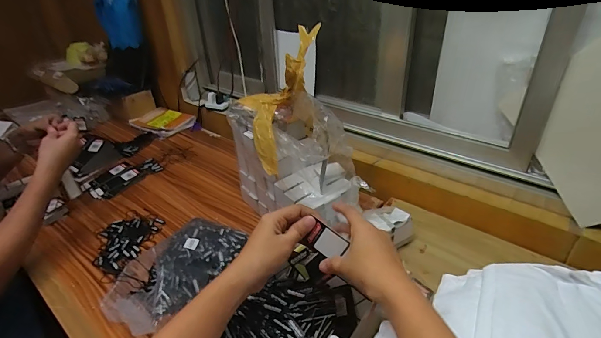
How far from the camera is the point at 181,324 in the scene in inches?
12.01

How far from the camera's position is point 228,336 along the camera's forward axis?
366 millimetres

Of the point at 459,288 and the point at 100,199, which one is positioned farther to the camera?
the point at 100,199

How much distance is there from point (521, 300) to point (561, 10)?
0.474m

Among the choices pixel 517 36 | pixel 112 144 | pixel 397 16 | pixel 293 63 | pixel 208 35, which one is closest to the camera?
pixel 293 63

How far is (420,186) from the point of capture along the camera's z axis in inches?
31.08

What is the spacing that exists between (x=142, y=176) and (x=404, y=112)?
0.712 meters

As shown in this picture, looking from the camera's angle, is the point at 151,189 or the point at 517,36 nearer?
the point at 517,36

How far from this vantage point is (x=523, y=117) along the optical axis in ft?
2.099

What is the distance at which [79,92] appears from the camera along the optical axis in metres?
1.292

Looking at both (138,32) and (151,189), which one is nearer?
(151,189)

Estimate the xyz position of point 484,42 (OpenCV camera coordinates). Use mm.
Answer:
(353, -243, 656)

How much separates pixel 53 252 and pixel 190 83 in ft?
2.298

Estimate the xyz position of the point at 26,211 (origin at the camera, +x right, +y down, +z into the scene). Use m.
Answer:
(-0.497, 0.076, 0.620)

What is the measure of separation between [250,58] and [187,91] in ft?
1.188

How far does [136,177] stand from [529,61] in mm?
945

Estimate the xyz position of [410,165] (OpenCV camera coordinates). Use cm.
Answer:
(25.7, -0.8, 79.5)

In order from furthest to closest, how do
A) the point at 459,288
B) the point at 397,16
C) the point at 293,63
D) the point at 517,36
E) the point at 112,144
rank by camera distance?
the point at 112,144, the point at 397,16, the point at 517,36, the point at 293,63, the point at 459,288

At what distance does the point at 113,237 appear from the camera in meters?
0.737

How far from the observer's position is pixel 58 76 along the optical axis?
1.292 m

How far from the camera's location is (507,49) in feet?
2.094

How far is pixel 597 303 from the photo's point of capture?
326mm

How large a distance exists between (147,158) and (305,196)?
2.089 ft
